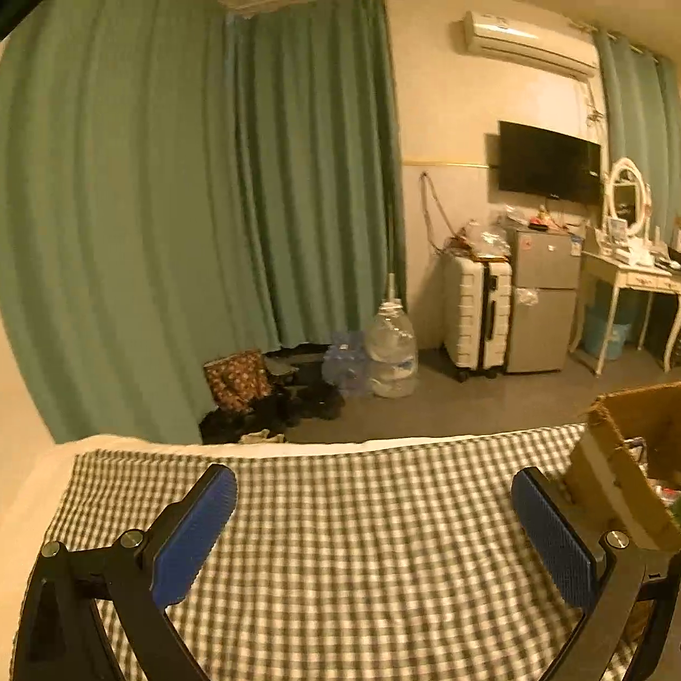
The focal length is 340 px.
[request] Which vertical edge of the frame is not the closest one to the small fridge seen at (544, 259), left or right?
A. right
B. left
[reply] B
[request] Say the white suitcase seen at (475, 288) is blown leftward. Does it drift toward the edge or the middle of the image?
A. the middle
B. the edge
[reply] A
